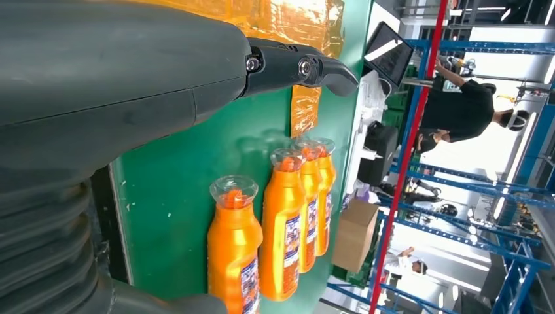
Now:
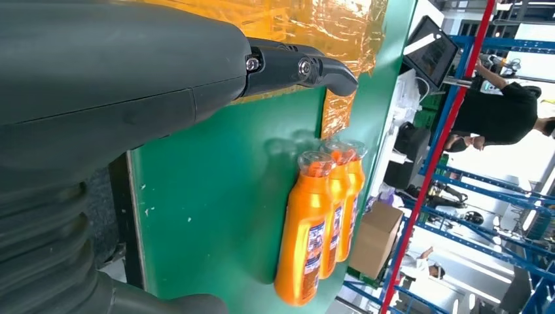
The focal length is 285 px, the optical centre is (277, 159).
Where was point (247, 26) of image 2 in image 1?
hidden
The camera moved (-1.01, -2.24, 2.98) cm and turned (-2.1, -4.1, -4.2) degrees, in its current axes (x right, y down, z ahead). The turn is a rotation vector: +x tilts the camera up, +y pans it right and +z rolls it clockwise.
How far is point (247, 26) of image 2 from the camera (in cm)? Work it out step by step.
Same point in image 1: hidden, so can't triangulate
Depth by eye ≈ 29.3 cm
